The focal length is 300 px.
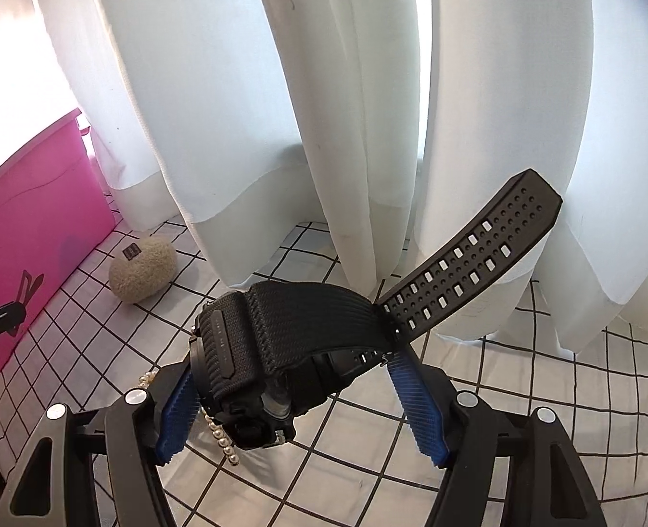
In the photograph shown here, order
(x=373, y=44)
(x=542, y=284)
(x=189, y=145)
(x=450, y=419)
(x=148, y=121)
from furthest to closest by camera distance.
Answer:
(x=542, y=284)
(x=189, y=145)
(x=148, y=121)
(x=373, y=44)
(x=450, y=419)

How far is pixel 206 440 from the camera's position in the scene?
16.4 cm

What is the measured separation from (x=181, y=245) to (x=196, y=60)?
0.202m

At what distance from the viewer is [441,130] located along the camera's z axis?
4.75 inches

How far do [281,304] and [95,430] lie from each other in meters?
0.070

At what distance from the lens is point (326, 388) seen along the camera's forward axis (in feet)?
0.361

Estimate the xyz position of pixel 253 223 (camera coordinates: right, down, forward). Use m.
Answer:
(-0.061, -0.035, 0.253)

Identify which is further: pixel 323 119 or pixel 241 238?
pixel 241 238

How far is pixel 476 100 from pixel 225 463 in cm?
23.8

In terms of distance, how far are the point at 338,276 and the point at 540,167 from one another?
18.4cm

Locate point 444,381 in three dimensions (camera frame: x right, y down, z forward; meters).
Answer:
(0.040, 0.038, 0.086)

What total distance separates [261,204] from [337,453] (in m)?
0.209

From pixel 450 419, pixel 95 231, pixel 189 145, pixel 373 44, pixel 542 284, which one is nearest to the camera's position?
pixel 450 419

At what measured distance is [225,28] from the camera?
0.166 m

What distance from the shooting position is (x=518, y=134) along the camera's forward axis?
9.1cm

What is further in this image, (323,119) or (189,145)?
(189,145)

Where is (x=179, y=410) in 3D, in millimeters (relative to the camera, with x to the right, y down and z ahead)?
(-44, 45, 75)

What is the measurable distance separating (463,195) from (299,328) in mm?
97

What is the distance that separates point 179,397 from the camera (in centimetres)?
7.6

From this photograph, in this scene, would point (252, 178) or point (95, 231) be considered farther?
point (95, 231)

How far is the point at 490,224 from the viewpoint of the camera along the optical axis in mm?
81

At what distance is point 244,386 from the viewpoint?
0.254 feet

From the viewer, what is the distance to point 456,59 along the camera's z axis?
0.090 meters
